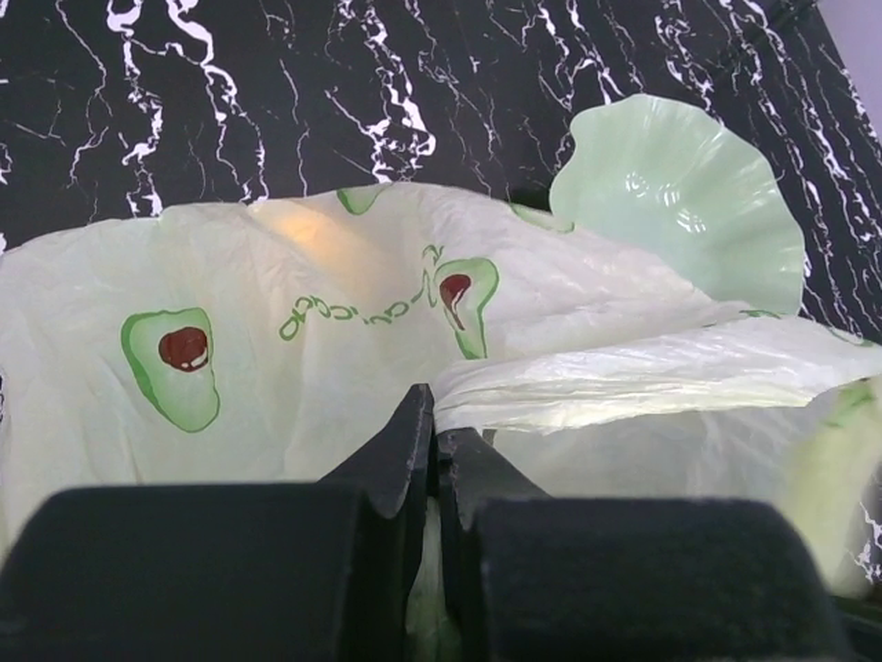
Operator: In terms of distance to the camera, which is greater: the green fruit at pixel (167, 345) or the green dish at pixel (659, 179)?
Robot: the green dish
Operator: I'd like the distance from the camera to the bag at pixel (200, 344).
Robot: 31.6 centimeters
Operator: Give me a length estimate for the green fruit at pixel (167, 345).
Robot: 6.8 centimeters
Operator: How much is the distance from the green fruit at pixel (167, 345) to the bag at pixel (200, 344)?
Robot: 1.8 centimeters
